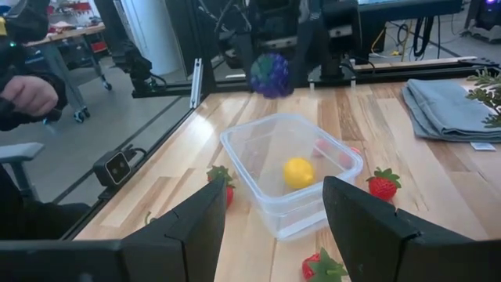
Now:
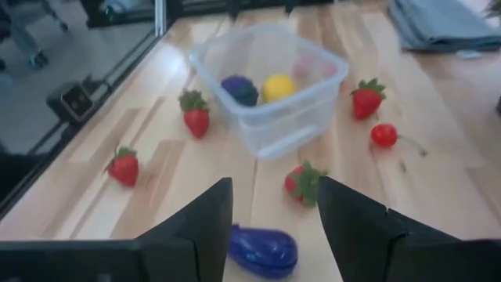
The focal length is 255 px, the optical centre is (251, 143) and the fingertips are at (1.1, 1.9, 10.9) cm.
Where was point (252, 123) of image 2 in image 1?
[273, 210]
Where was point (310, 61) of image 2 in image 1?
[328, 150]
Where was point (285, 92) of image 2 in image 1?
[305, 175]
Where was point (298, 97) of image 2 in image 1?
[316, 189]
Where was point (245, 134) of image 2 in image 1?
[266, 217]
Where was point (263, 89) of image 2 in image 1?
[284, 170]
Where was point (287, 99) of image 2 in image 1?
[306, 190]
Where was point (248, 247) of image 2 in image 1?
out of view
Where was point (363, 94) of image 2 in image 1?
[379, 182]
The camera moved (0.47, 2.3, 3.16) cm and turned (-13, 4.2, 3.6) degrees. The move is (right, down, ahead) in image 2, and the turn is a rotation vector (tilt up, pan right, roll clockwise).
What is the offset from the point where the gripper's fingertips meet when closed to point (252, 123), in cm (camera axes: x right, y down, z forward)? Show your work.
In image 1: (273, 210)
Lens distortion: small
With the camera's turn undone = (273, 210) rotated by (13, -4.2, -3.6) degrees = (256, 150)
Disparity in y = 150 - 123 = 27 px
Pixels from centre = 150 - 143 = 7 px
Depth = (focal length * move down - pixels from centre * move ahead) / disparity = (255 * 2.3 - 7 * 3.16) / 27 = (586.5 - 22.12) / 27 = 564.38 / 27 = 20.9 cm
Right of the camera = (x - centre x) * depth / focal length = (252 - 251) * 20.9 / 255 = 0.1 cm
Down from the camera = (y - centre y) * depth / focal length = (123 - 143) * 20.9 / 255 = -1.6 cm
Offset = (right, down, depth) - fingertips = (0.1, -1.6, 20.9) - (1.1, 1.9, 10.9) = (-1.0, -3.5, 10.0) cm
Between the fingers? no
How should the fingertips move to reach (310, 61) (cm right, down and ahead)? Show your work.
In image 1: (328, 150)
Lens distortion: small
With the camera's turn undone = (328, 150) rotated by (13, -4.2, -3.6) degrees = (308, 88)
Disparity in y = 88 - 61 = 27 px
Pixels from centre = 88 - 143 = -55 px
Depth = (focal length * move down - pixels from centre * move ahead) / disparity = (255 * 2.3 - (-55) * 3.16) / 27 = (586.5 - (-173.8)) / 27 = 760.3 / 27 = 28.2 cm
Right of the camera = (x - centre x) * depth / focal length = (310 - 251) * 28.2 / 255 = 6.5 cm
Down from the camera = (y - centre y) * depth / focal length = (61 - 143) * 28.2 / 255 = -9.1 cm
Offset = (right, down, depth) - fingertips = (6.5, -9.1, 28.2) - (1.1, 1.9, 10.9) = (5.4, -11.0, 17.3) cm
Between the fingers? no
